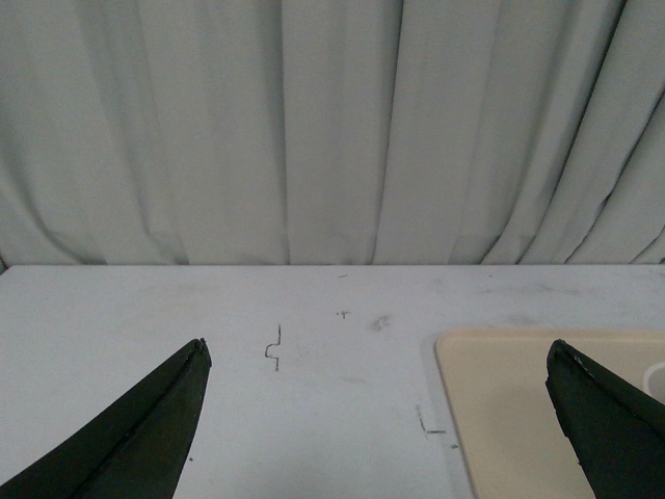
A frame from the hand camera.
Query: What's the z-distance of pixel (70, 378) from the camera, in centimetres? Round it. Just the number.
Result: 42
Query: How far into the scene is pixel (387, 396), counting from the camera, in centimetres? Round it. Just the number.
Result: 41
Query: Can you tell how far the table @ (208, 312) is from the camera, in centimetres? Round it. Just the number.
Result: 51
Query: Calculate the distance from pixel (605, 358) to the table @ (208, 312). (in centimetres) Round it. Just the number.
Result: 46
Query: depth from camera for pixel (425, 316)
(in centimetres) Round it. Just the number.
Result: 51
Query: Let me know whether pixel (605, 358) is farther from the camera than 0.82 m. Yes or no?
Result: No
